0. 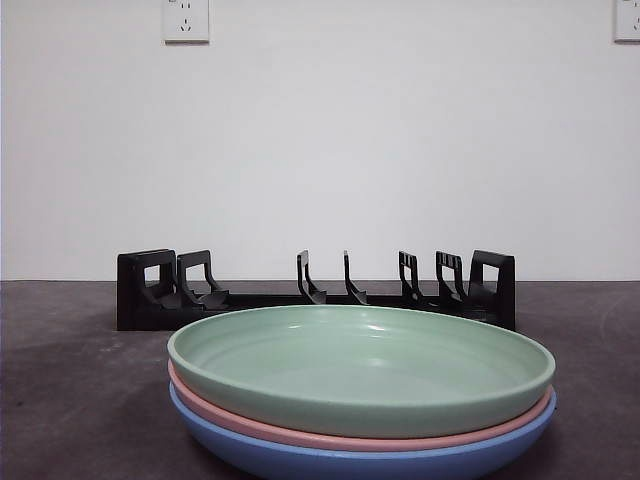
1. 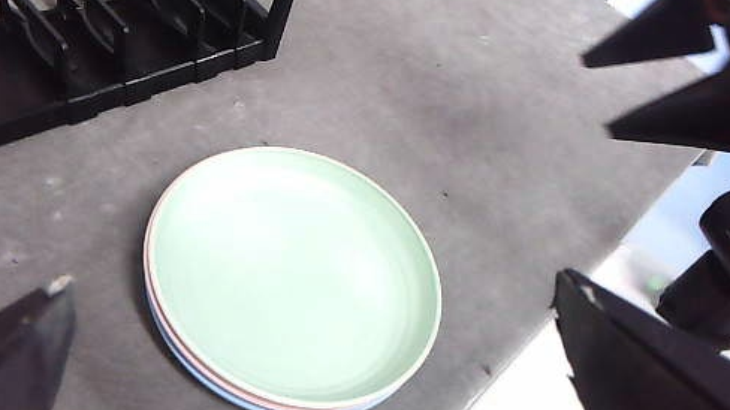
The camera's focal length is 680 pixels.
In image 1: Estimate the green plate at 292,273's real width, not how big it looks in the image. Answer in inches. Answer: 8.1 inches
